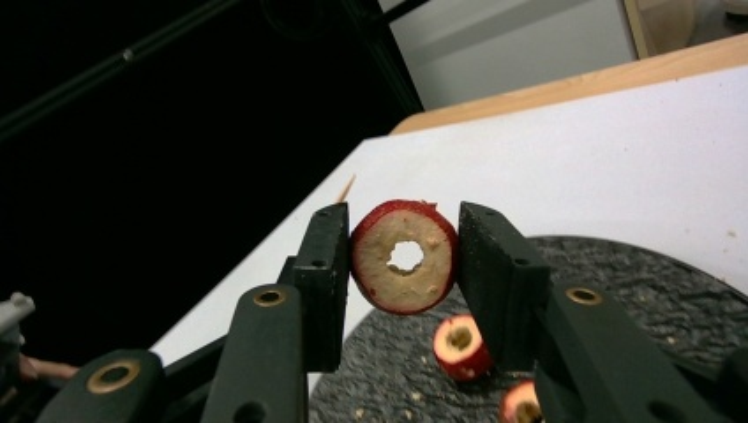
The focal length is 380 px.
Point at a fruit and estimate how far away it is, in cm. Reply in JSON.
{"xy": [403, 289], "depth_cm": 8.5}
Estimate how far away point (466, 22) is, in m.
1.563
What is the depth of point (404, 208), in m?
0.084
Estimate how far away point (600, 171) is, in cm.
26.0
